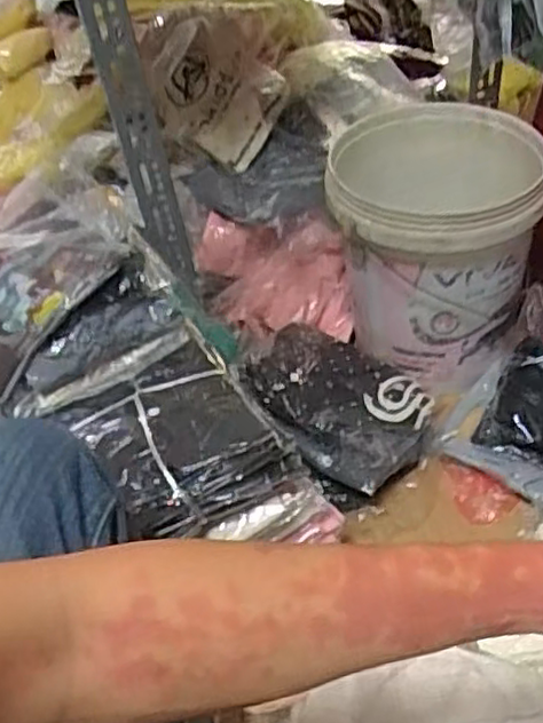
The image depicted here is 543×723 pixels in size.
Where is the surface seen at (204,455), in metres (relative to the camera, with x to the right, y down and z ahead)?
(-0.066, 0.096, 0.773)

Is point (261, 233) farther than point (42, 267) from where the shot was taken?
Yes

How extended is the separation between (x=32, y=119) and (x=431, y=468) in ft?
3.859

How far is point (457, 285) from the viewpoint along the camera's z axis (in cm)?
101.1

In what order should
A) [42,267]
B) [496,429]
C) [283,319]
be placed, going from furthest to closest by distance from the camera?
[283,319], [496,429], [42,267]

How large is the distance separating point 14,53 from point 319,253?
1.039m

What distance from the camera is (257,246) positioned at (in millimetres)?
1283

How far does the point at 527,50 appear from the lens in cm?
103.6

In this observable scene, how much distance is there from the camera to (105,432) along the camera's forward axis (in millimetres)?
817

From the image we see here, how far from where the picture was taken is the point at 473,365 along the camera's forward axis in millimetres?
1143

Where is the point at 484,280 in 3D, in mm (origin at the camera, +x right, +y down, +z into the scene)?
(284, -107, 1003)

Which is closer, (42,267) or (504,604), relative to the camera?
(504,604)

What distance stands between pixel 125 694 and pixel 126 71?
92.4cm

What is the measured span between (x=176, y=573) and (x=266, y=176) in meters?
0.991

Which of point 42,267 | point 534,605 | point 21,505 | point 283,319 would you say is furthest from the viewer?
point 283,319

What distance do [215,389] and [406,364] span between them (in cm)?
38.6

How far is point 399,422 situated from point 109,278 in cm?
44.0

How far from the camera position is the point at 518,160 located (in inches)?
41.56

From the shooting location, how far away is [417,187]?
111.3cm

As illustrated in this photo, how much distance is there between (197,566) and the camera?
36.0cm

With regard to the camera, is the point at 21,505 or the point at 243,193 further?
the point at 243,193

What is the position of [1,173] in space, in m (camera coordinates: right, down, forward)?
(-0.458, -0.321, 1.384)

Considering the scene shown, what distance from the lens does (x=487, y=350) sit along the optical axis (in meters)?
1.129
